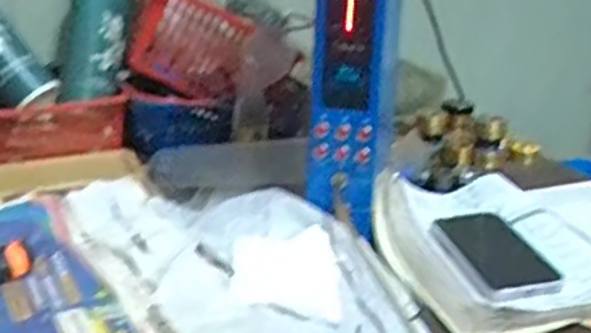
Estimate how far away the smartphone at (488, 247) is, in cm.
70.7
